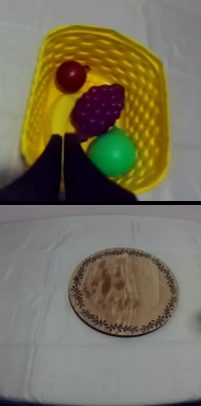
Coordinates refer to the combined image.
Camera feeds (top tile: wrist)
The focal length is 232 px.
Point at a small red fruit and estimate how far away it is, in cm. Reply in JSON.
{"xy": [70, 75], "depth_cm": 33.7}
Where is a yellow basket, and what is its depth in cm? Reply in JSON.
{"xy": [103, 34], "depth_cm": 31.5}
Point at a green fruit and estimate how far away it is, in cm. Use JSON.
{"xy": [112, 151], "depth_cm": 28.4}
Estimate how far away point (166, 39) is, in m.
0.49
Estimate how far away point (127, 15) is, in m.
0.49
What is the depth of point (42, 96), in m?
0.31
